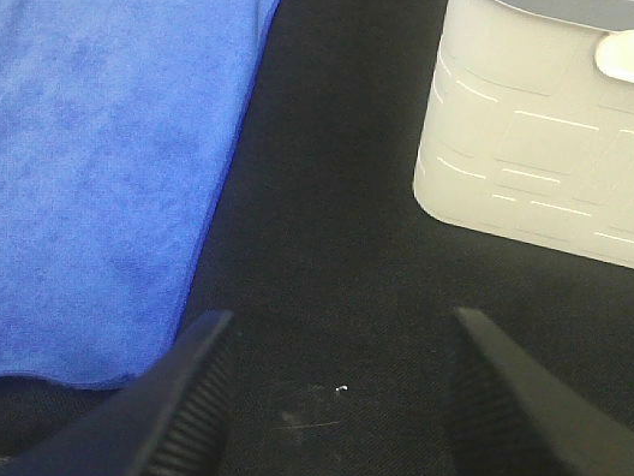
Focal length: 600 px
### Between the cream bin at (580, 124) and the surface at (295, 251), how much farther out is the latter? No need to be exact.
9 centimeters

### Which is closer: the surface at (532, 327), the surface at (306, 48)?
The surface at (532, 327)

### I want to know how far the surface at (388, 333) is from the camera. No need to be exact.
39 centimeters

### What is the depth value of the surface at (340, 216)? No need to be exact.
45 centimeters

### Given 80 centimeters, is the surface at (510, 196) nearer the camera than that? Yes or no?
Yes

